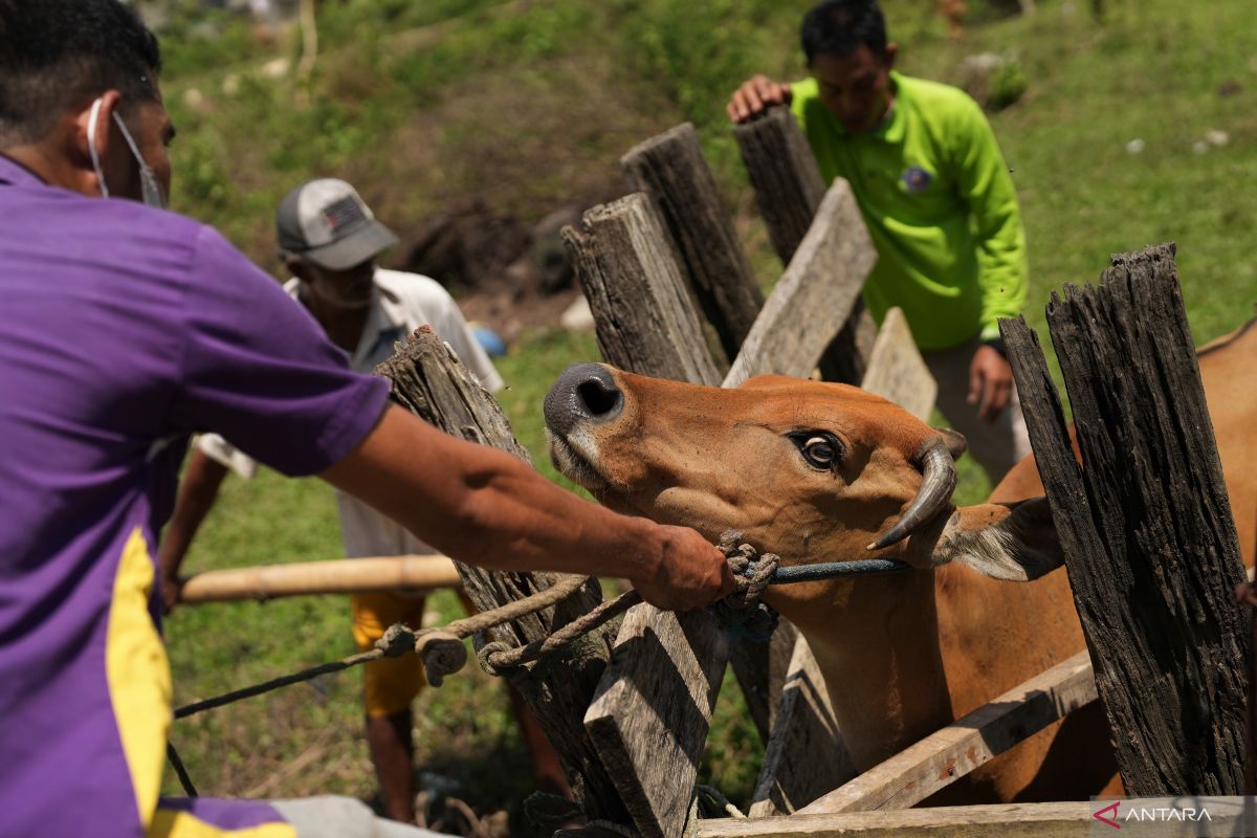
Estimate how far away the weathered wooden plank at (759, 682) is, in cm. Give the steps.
Edges: (790, 625), (762, 744)
True size ≈ 36.6 cm
Apparent size = √((790 − 762)² + (744 − 625)²) = 122 px
Focal length ≈ 1270 px
Depth = focal length × true size / apparent size = 1270 × 36.6 / 122 = 381.0 cm
